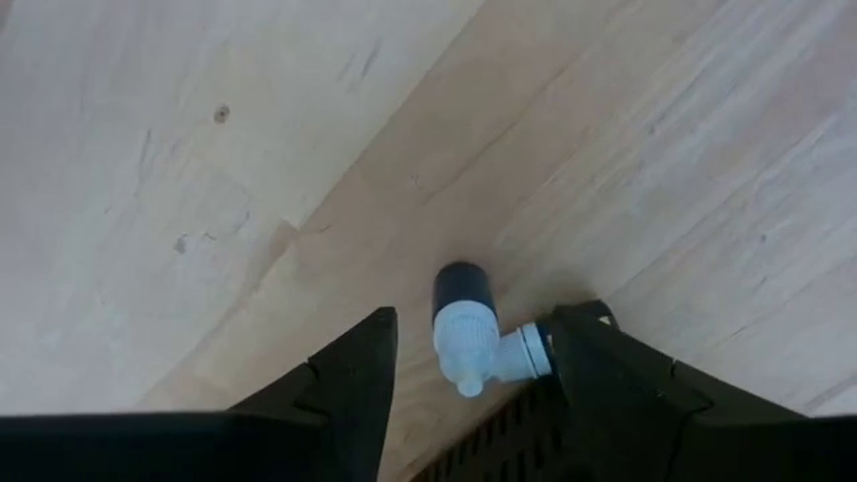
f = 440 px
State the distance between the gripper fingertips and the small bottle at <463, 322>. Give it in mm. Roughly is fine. Roughly 2 millimetres.
